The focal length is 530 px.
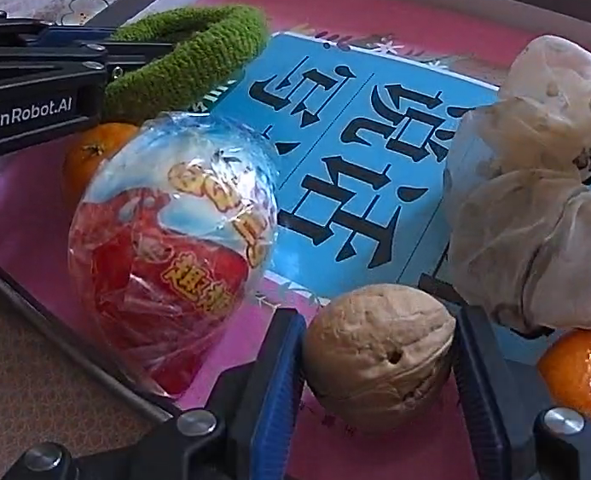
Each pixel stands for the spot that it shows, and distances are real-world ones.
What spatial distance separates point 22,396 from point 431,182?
0.501 ft

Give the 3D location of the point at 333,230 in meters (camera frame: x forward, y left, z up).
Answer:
(0.164, -0.012, 0.003)

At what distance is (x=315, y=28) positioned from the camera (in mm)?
233

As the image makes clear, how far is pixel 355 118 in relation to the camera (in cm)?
19.2

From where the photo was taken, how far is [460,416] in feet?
0.408

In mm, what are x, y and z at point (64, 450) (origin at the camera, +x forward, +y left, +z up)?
(77, 40, -36)

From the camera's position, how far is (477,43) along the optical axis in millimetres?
210

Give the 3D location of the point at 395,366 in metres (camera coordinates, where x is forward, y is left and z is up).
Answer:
(0.105, -0.020, -0.026)

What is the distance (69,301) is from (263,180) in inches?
3.25

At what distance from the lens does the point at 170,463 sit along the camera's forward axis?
74 millimetres

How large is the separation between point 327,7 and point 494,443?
0.224 meters

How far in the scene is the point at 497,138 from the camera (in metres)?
0.132

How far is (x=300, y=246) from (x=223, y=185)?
46 mm

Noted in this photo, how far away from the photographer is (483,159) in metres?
0.136

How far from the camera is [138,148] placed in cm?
12.5

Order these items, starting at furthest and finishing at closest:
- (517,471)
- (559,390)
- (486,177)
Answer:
(486,177)
(559,390)
(517,471)

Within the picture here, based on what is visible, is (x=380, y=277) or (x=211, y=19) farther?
(x=211, y=19)

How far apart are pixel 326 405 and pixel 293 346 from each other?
0.65 inches

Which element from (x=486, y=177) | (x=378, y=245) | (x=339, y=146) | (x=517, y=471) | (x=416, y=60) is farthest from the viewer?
(x=416, y=60)

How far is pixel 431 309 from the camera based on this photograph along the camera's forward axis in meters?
0.111

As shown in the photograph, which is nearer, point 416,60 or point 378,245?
point 378,245

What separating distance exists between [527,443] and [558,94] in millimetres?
95
